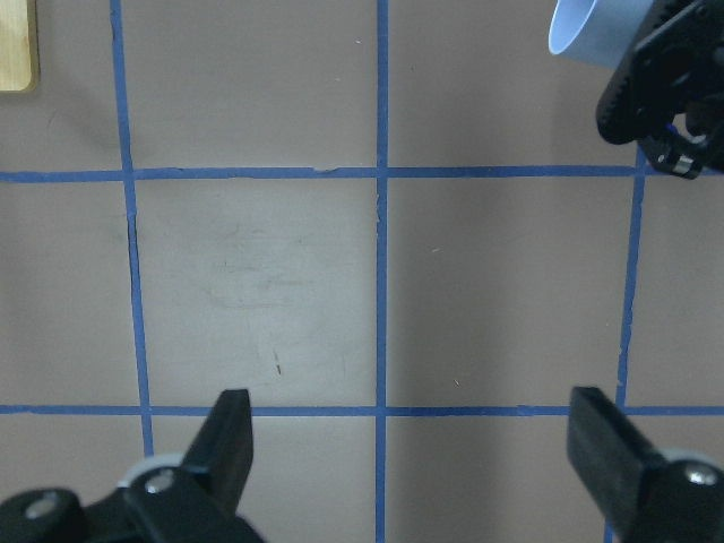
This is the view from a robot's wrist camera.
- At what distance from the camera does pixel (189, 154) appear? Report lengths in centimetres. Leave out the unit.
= 49.2
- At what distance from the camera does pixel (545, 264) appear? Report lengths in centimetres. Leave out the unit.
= 50.4
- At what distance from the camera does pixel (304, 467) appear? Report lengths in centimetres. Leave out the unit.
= 54.4
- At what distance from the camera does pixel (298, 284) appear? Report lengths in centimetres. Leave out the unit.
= 51.2
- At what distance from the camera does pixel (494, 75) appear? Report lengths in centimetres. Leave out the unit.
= 47.5
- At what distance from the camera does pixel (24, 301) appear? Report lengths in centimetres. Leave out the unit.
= 51.8
